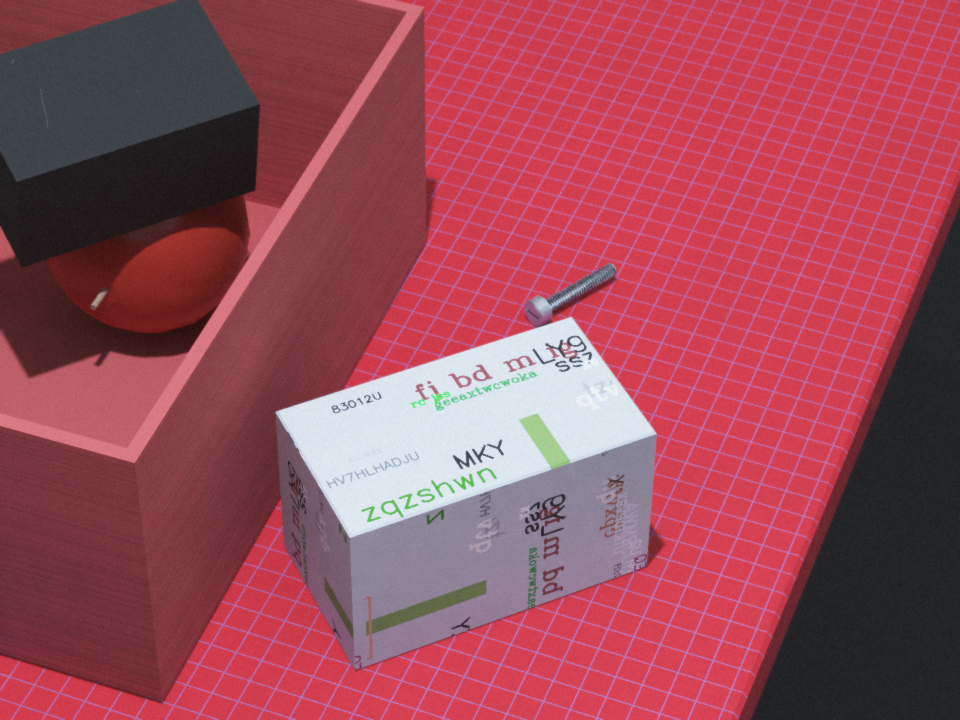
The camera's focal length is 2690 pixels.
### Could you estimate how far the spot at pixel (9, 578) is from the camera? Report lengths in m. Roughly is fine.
0.92

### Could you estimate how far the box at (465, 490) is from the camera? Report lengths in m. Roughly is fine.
0.92

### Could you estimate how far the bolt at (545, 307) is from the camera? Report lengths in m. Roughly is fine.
1.08

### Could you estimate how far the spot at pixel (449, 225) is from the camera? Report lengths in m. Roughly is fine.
1.13

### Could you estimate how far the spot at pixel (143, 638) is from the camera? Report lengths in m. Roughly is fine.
0.92

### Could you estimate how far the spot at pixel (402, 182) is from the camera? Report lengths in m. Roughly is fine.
1.07

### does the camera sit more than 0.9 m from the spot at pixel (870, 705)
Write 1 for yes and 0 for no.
1

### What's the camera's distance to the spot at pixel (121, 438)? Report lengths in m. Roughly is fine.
1.03

